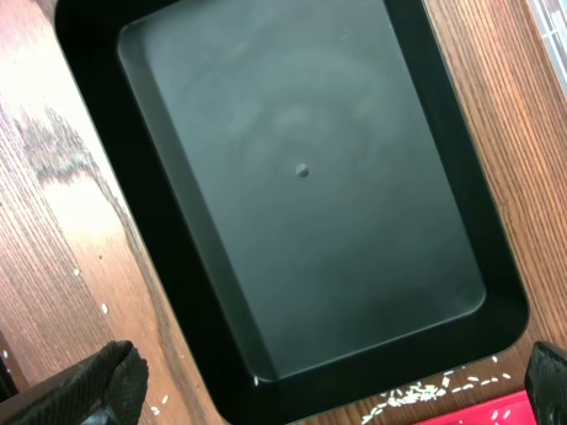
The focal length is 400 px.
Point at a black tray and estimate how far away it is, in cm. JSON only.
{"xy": [274, 106], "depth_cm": 25.2}
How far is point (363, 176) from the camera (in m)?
0.25
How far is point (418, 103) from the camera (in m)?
0.25
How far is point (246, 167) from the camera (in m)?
0.26
